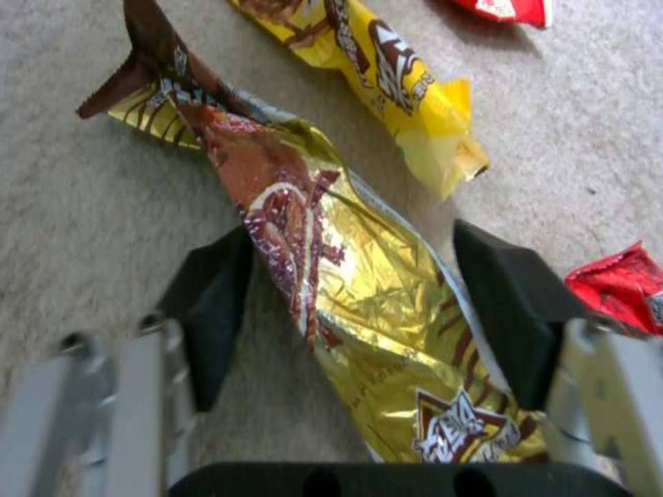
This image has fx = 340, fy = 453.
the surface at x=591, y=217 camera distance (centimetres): 19.0
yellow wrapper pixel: x=387, y=76
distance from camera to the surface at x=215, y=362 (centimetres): 9.0
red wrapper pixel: x=621, y=290
